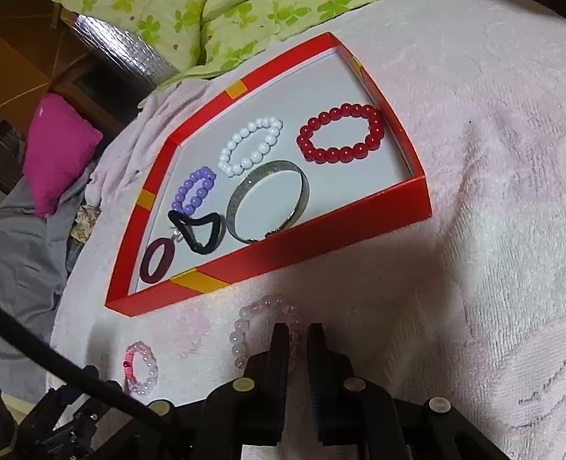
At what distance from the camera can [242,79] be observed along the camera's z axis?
0.311 meters

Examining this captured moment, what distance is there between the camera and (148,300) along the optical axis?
19.4 centimetres

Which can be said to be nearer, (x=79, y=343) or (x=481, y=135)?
(x=481, y=135)

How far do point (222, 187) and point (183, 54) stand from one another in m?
0.772

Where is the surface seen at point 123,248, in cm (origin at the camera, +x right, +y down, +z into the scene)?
(-16.8, 1.6, 25.4)

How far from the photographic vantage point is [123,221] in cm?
40.0

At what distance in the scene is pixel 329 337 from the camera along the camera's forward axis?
11.7 cm

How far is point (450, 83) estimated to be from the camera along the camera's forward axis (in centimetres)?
16.4

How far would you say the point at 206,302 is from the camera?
177mm

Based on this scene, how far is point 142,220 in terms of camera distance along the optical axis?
11.29 inches

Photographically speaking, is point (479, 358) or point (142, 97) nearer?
point (479, 358)

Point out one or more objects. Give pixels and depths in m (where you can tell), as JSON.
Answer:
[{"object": "pale pink bead bracelet", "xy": [241, 337]}, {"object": "purple bead bracelet", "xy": [189, 195]}, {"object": "dark maroon hair band", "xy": [155, 262]}, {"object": "red bead bracelet", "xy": [337, 153]}, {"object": "silver bangle", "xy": [242, 191]}, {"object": "red tray", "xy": [303, 239], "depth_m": 0.132}]

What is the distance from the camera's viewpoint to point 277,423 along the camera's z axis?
0.063 meters

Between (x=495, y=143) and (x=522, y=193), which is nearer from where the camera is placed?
(x=522, y=193)

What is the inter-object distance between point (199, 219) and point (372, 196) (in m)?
0.152

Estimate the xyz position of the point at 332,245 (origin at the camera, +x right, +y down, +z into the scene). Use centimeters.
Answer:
(2.5, 0.7, 13.6)

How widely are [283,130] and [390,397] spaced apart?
21.3 centimetres

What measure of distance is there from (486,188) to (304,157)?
11.8 cm
